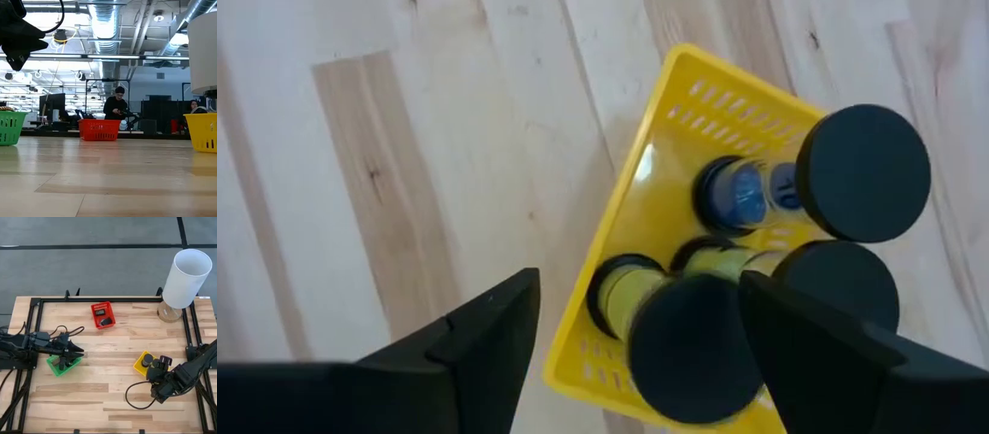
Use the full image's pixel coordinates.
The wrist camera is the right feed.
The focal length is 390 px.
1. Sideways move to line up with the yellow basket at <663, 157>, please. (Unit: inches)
0.9 inches to the right, roughly.
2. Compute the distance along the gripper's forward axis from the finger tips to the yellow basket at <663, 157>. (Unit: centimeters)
Approx. 12.2 centimeters.
